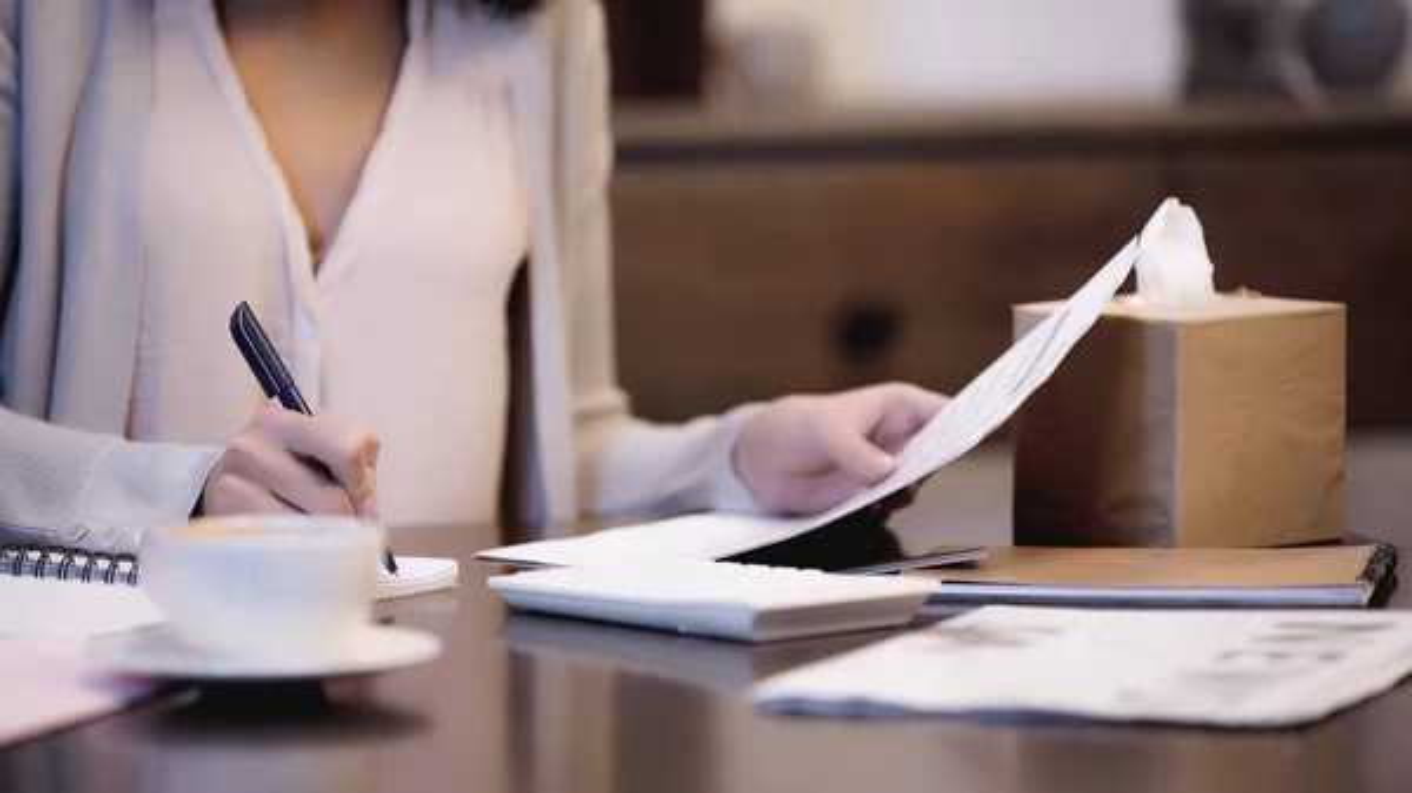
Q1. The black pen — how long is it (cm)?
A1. Roughly 13 centimeters at its longest.

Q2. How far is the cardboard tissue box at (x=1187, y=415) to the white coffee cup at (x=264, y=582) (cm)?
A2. Estimated: 50 centimeters.

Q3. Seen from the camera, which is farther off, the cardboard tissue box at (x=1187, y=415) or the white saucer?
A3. The cardboard tissue box lies farther out.

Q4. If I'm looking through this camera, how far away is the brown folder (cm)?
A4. Roughly 150 centimeters from the viewpoint.

